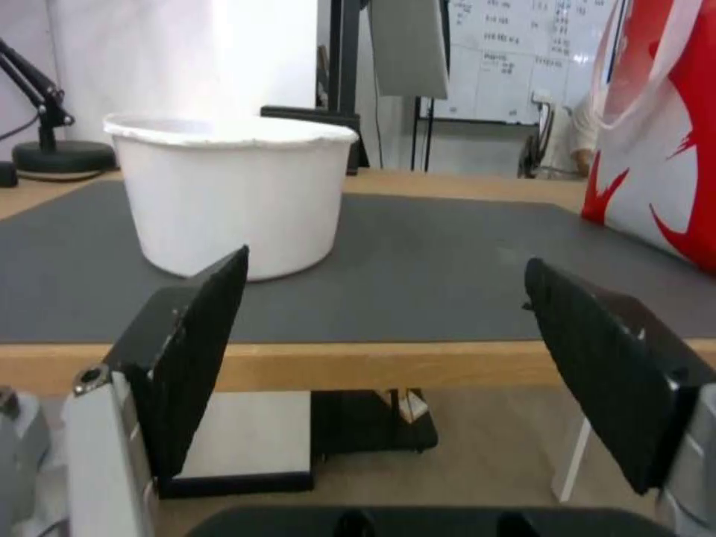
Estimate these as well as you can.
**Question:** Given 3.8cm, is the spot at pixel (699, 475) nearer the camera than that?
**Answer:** No.

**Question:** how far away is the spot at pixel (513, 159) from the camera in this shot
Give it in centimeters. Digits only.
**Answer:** 332.2

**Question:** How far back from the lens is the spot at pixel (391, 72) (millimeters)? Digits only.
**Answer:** 2032

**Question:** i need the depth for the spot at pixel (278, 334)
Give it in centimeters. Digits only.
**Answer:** 26.4

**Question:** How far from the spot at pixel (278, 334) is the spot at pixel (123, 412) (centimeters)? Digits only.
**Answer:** 19.4

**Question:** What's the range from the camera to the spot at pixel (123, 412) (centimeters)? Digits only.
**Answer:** 7.1

